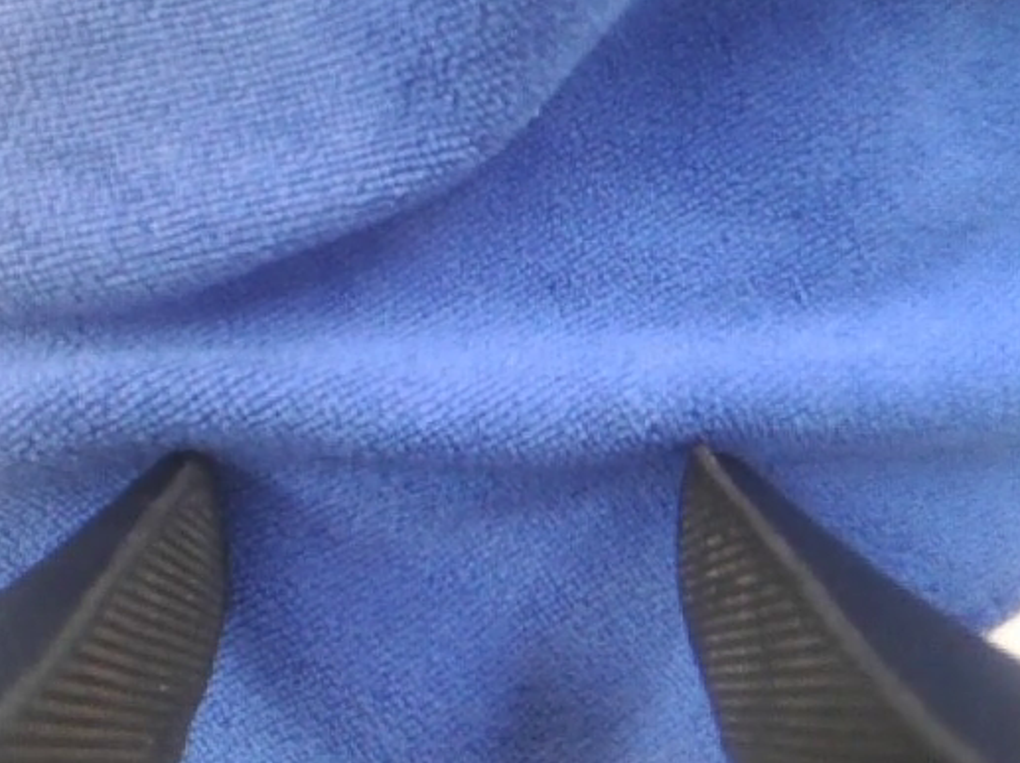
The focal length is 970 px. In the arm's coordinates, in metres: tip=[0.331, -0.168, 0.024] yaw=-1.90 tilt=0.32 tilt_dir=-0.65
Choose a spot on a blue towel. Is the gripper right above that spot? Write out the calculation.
Blue towel: pixel (584, 170)
Where the gripper would land: (445, 517)
Error right in the image ≈ 0.018 m
Error up in the image ≈ 0.044 m
Image right, in the arm's axes = (cos(yaw), sin(yaw)) = (cos(-1.90), sin(-1.90)) = (-0.323, -0.946)
Image up, in the arm's axes = (-sin(yaw), cos(yaw)) = (0.946, -0.323)
Move = error right × image right + error up × image up = 0.018 × (-0.323, -0.946) + 0.044 × (0.946, -0.323) = (0.036, -0.031) m
New position = tip + move = (0.331, -0.168) + (0.036, -0.031) = (0.367, -0.199) m
Distance to move = √(0.036² + (-0.031)²) = 0.048 m
Lined up (within 0.02 m)? 0.048 ≥ 0.02, so no
